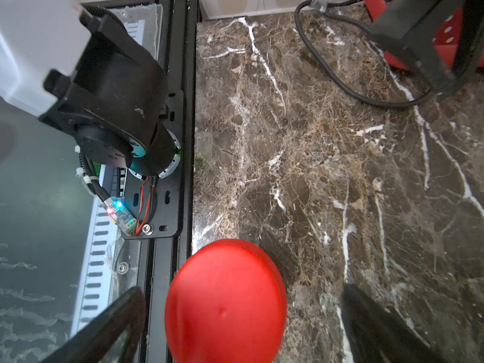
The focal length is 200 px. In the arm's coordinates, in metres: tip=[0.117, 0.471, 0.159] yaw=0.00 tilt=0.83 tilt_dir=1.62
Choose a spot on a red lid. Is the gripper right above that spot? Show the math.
Red lid: pixel (226, 302)
Where the gripper would land: (243, 292)
Gap right in the picture ≈ -0.009 m
Gap up in the picture ≈ -0.004 m
Picture right, in the arm's axes = (cos(yaw), sin(yaw)) = (cos(0.00), sin(0.00)) = (1.000, 0.000)
Picture up, in the arm's axes = (-sin(yaw), cos(yaw)) = (0.000, 1.000)
Move = gap right * picture right + gap up * picture up = -0.009 * (1.000, 0.000) + (-0.004) * (0.000, 1.000) = (-0.009, -0.004) m
Goal = tip + move = (0.117, 0.471) + (-0.009, -0.004) = (0.108, 0.467) m
Distance to move = sqrt((-0.009)^2 + (-0.004)^2) = 0.010 m
Lined up (within 0.02 m)? 0.010 < 0.02, so yes
